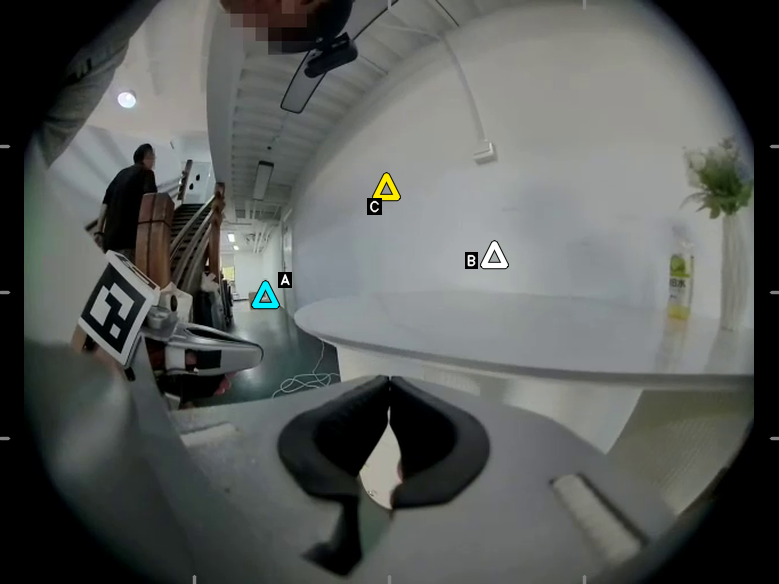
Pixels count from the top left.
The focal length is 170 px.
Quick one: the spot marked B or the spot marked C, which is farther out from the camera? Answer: The spot marked C.
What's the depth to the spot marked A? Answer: Around 5.18 metres.
